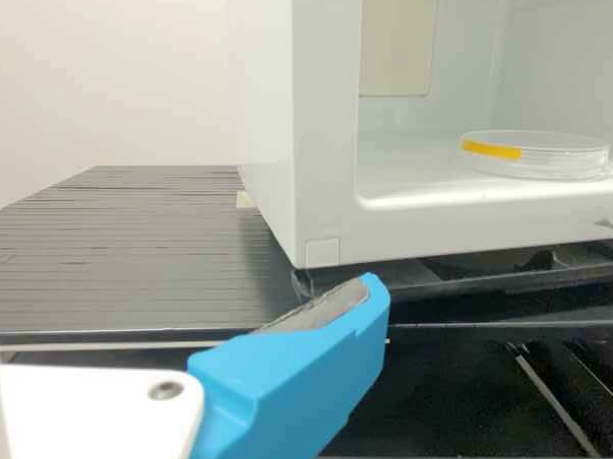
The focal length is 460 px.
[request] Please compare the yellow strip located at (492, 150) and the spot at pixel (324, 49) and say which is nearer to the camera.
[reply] the spot at pixel (324, 49)
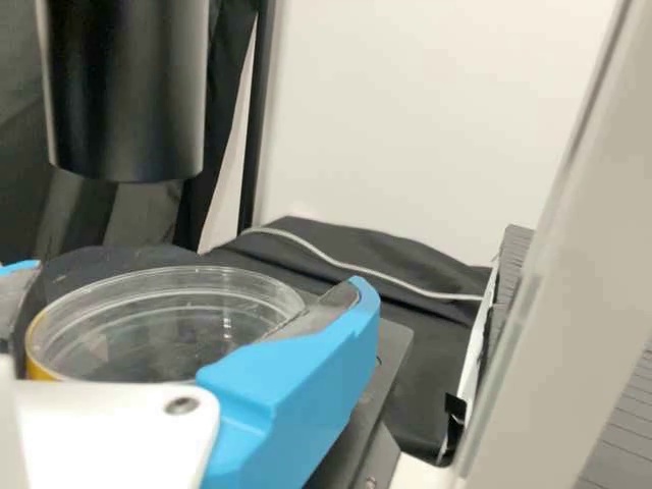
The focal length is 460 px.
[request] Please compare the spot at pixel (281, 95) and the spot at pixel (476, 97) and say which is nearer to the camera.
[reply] the spot at pixel (476, 97)
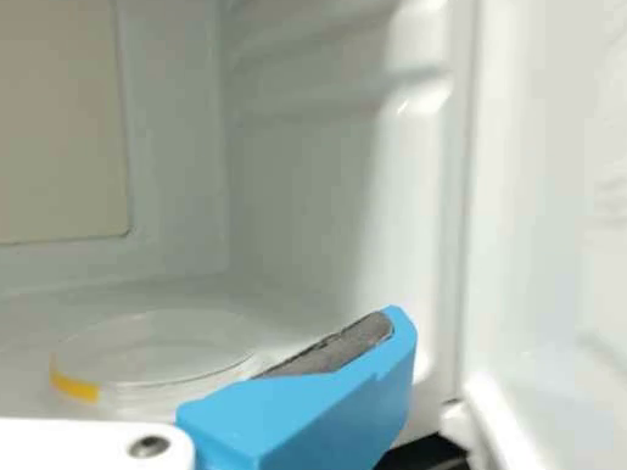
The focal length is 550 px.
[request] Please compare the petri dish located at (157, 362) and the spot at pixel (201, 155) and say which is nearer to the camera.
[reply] the petri dish located at (157, 362)
